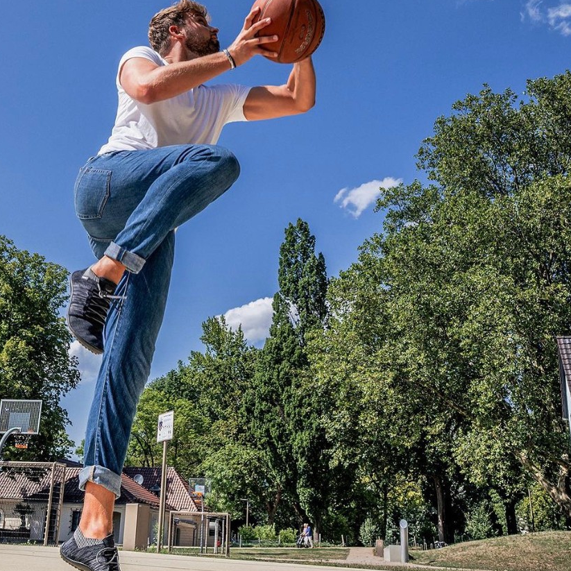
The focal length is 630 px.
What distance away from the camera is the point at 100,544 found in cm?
207

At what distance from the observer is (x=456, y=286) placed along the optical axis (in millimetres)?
24595

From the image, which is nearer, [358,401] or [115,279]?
[115,279]

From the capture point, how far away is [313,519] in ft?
125

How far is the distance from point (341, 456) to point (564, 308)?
40.6ft

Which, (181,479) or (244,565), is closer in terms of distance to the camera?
(244,565)

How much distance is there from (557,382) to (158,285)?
25.6m

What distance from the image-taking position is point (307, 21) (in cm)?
295

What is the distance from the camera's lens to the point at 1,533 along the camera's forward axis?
78.9ft

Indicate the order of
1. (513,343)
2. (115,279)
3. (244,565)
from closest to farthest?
(115,279), (244,565), (513,343)

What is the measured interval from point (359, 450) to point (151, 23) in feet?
97.0

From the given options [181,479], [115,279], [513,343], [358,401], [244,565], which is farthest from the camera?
[181,479]

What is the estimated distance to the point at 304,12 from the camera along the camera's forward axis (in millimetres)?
2940

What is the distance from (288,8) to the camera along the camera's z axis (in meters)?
2.83

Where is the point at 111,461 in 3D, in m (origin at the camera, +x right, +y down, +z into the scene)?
(-0.62, 0.63, 2.23)

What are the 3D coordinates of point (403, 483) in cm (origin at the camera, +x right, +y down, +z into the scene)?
(792, 1335, 4253)

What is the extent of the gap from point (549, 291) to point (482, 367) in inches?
158

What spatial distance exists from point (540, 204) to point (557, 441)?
9143 millimetres

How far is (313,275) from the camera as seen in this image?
140ft

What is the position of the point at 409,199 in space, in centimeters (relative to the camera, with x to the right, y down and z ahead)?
(623, -432, 3174)

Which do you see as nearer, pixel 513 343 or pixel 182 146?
pixel 182 146

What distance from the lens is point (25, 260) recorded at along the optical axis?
30450 mm

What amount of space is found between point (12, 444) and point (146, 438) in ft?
79.1
